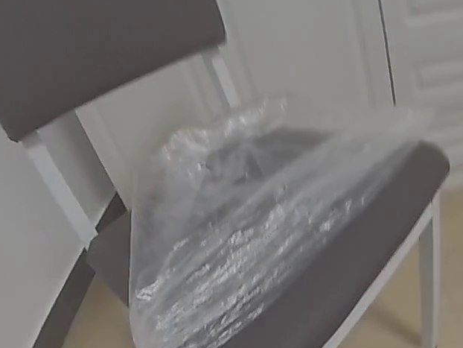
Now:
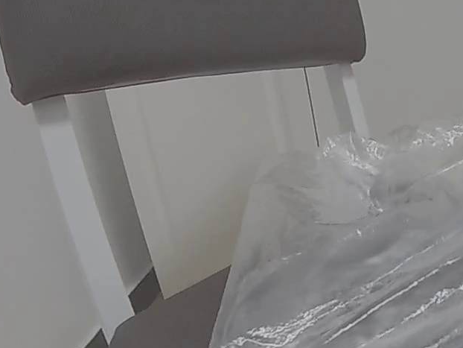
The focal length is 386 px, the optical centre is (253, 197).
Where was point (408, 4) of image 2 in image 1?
out of view
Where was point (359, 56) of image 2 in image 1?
[222, 40]
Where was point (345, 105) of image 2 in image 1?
[215, 76]
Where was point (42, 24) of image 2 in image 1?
[16, 101]
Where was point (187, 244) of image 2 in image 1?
[137, 170]
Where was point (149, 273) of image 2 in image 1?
[113, 197]
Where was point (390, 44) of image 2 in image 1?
[266, 2]
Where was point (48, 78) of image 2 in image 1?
[27, 127]
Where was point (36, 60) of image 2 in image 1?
[18, 121]
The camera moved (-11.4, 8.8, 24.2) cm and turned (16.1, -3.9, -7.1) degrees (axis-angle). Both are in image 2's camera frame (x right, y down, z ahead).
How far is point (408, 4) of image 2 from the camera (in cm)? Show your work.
Match in image 1: out of view, so can't triangulate
Depth by eye: about 60.3 cm
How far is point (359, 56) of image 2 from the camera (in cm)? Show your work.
Match in image 1: (222, 40)
Lens distortion: too large to triangulate
Depth by eye: about 44.4 cm
